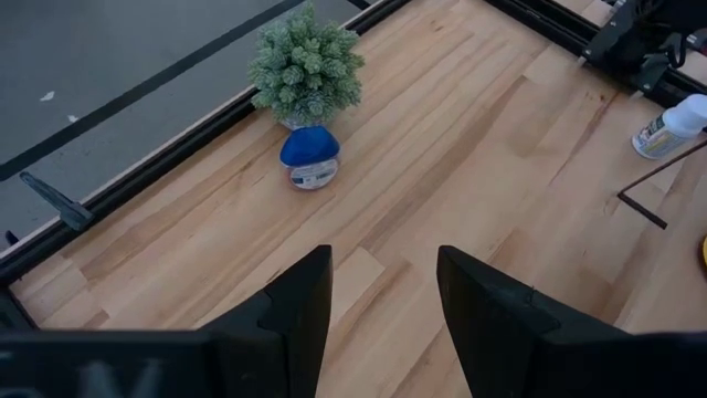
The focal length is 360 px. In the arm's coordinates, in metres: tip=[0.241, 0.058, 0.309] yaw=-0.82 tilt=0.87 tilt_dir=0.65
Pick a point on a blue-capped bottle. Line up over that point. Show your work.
Blue-capped bottle: pixel (310, 148)
Where the gripper would land: (331, 365)
Error right in the image ≈ -0.036 m
Error up in the image ≈ 0.215 m
Image right, in the arm's axes = (cos(yaw), sin(yaw)) = (cos(-0.82), sin(-0.82)) = (0.682, -0.731)
Image up, in the arm's axes = (-sin(yaw), cos(yaw)) = (0.731, 0.682)
Move = error right × image right + error up × image up = -0.036 × (0.682, -0.731) + 0.215 × (0.731, 0.682) = (0.133, 0.173) m
Target = tip + move = (0.241, 0.058) + (0.133, 0.173) = (0.374, 0.231) m
Length of the move = √(0.133² + 0.173²) = 0.218 m
Lined up before the move (within 0.02 m)? 0.218 ≥ 0.02, so no
